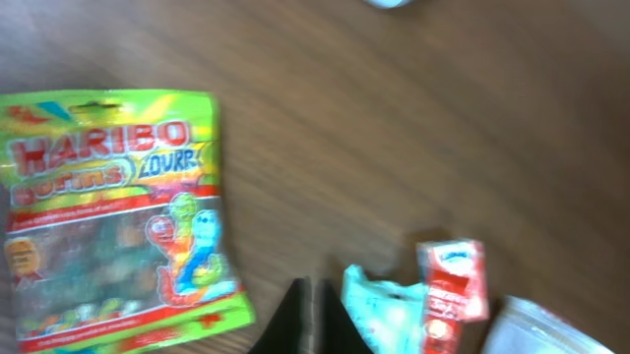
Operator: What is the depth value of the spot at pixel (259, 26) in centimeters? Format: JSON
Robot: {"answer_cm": 27.7}
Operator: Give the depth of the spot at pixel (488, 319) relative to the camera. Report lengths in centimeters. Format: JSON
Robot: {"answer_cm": 33.7}
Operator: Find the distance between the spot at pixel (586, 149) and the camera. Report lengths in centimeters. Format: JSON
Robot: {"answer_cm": 41.3}
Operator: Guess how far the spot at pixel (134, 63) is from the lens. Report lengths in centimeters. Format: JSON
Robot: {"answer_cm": 24.2}
